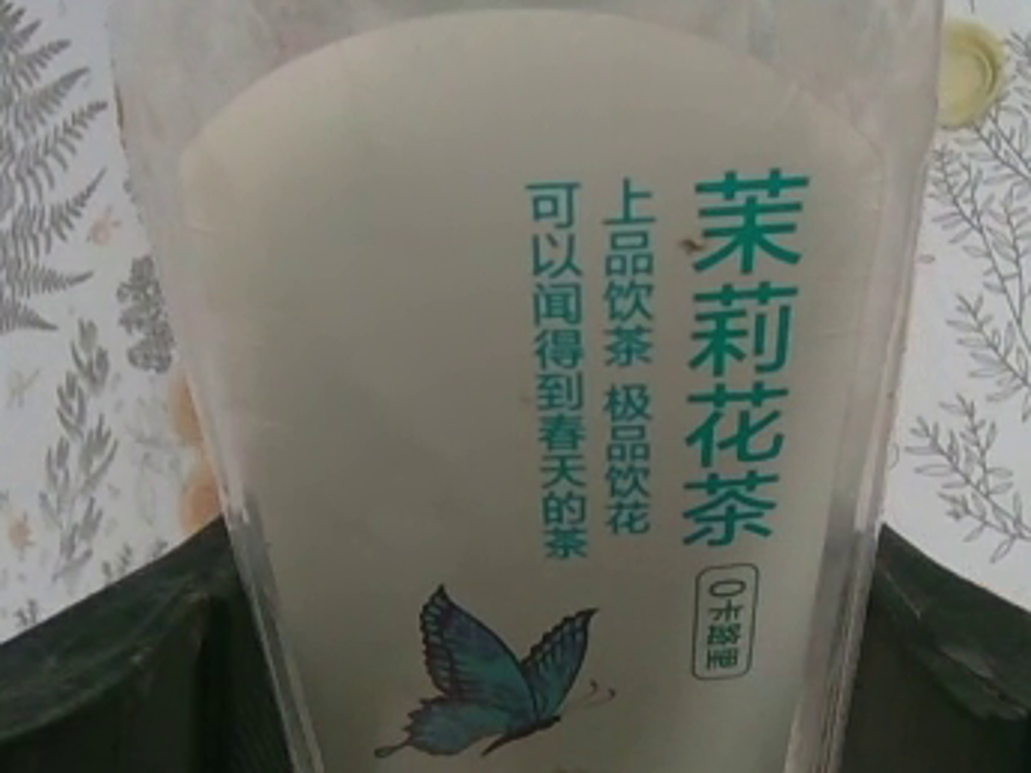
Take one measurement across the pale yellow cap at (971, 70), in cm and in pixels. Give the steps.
True span ≈ 3.3 cm
Endpoints: (966, 126), (977, 22)
Span in pixels = √((977 - 966)² + (126 - 22)²) = 105 px
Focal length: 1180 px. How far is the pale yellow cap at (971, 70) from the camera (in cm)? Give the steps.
Depth = focal length × true span / span in pixels = 1180 × 3.3 / 105 = 37.1 cm
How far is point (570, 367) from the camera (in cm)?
7.6
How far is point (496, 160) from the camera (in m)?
0.069
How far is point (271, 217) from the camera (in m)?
0.073
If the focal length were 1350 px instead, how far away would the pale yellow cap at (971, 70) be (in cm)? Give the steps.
Depth = focal length × true span / span in pixels = 1350 × 3.3 / 105 = 42.4 cm
